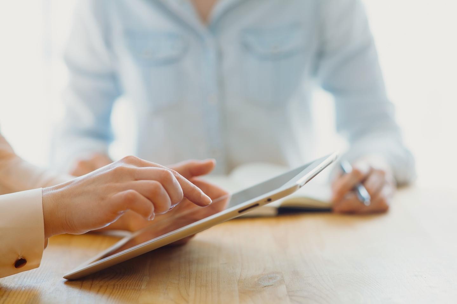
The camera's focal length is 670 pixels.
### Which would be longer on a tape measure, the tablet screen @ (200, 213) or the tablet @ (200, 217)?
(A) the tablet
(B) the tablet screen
A

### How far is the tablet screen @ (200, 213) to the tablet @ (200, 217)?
1.9 centimeters

